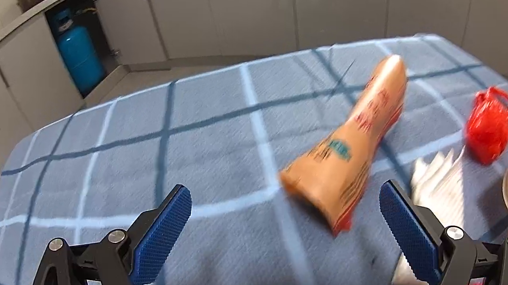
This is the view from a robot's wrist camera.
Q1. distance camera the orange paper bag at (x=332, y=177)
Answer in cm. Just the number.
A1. 14.2

